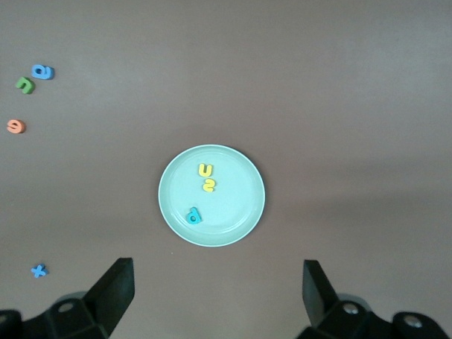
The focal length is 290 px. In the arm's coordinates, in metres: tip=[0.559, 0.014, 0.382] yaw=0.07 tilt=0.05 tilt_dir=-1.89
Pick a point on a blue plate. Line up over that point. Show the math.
Blue plate: at (212, 208)
Where the gripper would land: (235, 160)
Error right in the picture ≈ -0.048 m
Error up in the picture ≈ -0.093 m
Picture right, in the arm's axes = (cos(yaw), sin(yaw)) = (cos(0.07), sin(0.07)) = (0.998, 0.070)
Picture up, in the arm's axes = (-sin(yaw), cos(yaw)) = (-0.070, 0.998)
Move = error right * picture right + error up * picture up = -0.048 * (0.998, 0.070) + (-0.093) * (-0.070, 0.998) = (-0.041, -0.096) m
New position = tip + move = (0.559, 0.014) + (-0.041, -0.096) = (0.518, -0.082) m
Distance to move = sqrt((-0.041)^2 + (-0.096)^2) = 0.104 m
Already lined up (within 0.02 m)? 0.104 >= 0.02, so no
